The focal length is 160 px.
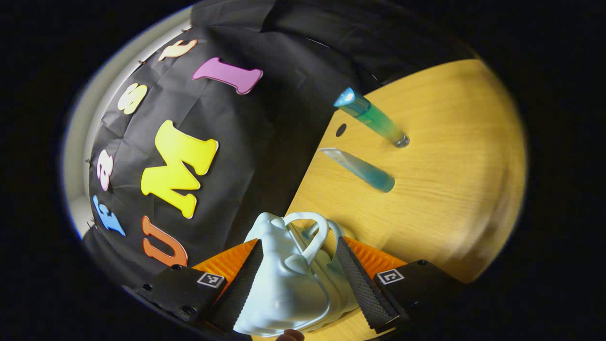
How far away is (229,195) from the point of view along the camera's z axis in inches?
19.25

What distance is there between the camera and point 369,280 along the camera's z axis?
6.2 centimetres

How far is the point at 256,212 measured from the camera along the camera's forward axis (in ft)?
1.708

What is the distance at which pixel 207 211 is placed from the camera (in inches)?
18.33

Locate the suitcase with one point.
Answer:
(287, 279)

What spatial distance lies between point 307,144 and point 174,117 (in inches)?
21.58

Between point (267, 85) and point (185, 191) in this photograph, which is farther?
point (267, 85)

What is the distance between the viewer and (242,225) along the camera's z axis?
0.504 m

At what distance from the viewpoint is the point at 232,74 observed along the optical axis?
45.9 centimetres

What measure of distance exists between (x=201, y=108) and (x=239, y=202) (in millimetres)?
421

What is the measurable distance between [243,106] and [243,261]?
0.552m

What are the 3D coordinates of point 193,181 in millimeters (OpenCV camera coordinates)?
(-382, 40, 448)

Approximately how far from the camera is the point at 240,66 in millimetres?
471

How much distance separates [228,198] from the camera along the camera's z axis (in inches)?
19.22

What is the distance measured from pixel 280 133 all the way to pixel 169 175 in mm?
458

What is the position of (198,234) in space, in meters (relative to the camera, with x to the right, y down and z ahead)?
(-0.402, 0.274, 0.454)
